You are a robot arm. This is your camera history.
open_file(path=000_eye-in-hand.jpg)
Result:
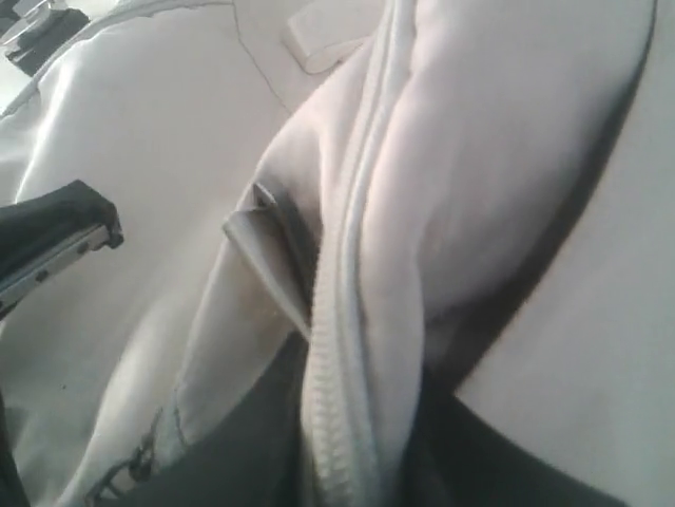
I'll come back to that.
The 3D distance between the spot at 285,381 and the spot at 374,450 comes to 2.3 cm.
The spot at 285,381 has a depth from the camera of 9.3 cm.
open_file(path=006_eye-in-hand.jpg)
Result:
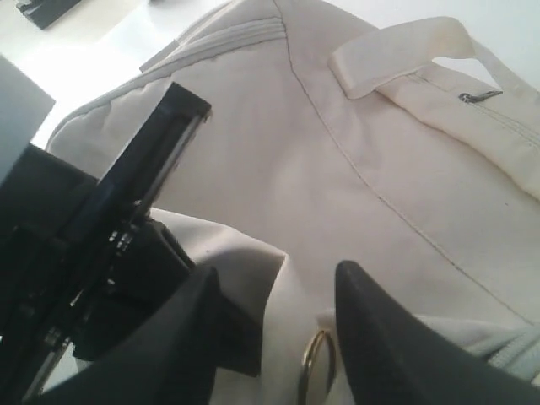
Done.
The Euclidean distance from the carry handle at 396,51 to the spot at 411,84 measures 3.0 cm.
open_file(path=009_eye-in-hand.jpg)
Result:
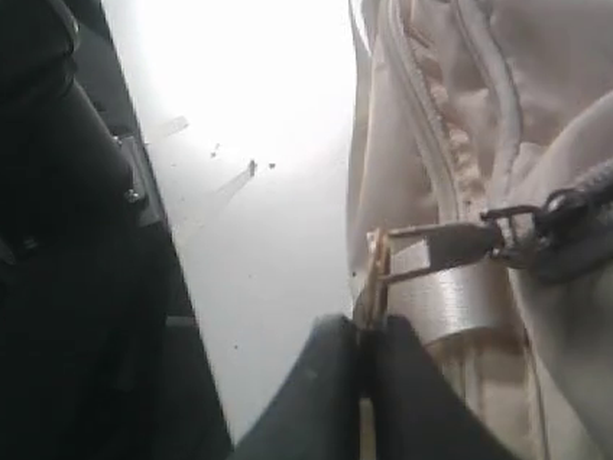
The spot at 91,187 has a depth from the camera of 50.2 cm.
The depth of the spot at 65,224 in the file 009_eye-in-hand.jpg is 50.5 cm.
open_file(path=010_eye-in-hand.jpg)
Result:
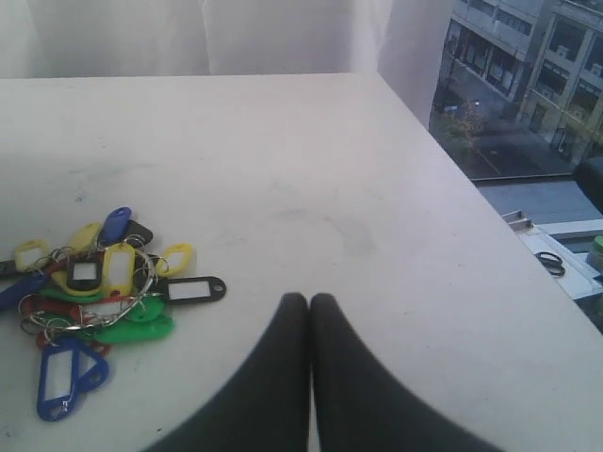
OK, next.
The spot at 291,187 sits 47.0 cm from the camera.
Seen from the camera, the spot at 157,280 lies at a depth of 33.8 cm.
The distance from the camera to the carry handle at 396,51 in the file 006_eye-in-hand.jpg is 33.9 cm.
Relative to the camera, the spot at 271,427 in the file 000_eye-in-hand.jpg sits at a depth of 7.9 cm.
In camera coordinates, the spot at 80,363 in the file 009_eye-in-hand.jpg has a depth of 44.9 cm.
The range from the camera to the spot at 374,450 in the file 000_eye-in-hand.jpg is 7.6 cm.
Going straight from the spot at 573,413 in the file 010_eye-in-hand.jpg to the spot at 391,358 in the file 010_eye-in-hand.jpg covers 11.0 cm.
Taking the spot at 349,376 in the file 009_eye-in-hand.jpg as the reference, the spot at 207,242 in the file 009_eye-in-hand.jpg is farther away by 38.8 cm.
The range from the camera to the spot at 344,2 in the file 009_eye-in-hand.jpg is 67.0 cm.
